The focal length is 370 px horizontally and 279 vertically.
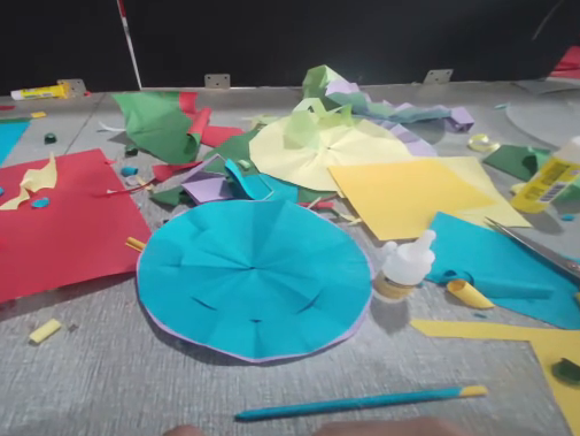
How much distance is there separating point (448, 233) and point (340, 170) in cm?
14.8

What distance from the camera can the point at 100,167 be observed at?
44.7cm

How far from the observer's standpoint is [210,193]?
0.404 m

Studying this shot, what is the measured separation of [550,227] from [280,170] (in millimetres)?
288

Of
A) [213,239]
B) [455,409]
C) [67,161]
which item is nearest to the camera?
[455,409]

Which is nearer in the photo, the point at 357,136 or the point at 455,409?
the point at 455,409

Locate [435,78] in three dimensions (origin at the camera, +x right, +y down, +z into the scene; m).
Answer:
(0.282, -0.373, 0.796)

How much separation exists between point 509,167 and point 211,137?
391 mm

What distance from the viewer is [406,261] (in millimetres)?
284

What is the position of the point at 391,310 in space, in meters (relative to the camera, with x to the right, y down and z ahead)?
(0.077, 0.097, 0.322)

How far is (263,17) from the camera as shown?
1.756m

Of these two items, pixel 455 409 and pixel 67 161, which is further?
pixel 67 161

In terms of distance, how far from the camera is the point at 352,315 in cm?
31.0

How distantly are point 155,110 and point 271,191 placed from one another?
0.927 feet

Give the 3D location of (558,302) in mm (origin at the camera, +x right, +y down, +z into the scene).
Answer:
(210, 89, 352)

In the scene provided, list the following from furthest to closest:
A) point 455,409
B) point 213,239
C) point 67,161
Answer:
point 67,161, point 213,239, point 455,409

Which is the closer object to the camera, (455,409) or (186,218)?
(455,409)

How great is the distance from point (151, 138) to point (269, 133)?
0.560 feet

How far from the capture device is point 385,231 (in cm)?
38.8

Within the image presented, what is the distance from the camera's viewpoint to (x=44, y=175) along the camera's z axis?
0.409m

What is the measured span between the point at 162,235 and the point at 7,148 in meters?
0.362

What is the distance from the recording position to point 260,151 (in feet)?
1.612

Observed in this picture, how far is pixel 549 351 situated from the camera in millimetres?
314
